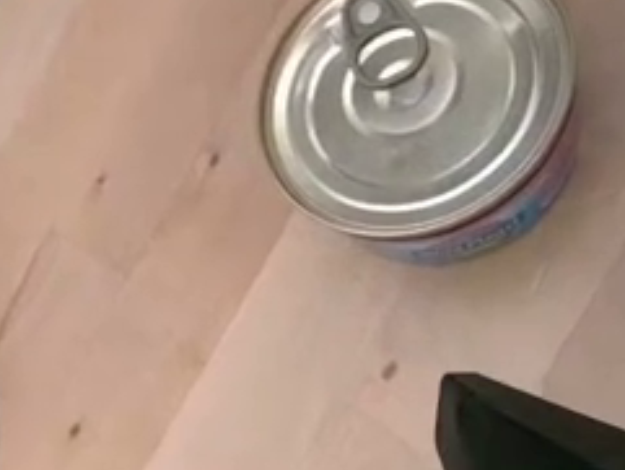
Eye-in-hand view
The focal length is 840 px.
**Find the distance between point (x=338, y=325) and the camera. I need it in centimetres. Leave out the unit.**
28

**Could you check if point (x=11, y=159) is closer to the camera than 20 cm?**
No.

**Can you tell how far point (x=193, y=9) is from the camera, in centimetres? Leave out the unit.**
34

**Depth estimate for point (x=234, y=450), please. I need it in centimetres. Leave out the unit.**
28

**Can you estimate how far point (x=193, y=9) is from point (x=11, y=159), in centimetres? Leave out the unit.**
10

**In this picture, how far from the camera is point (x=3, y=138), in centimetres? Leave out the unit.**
36

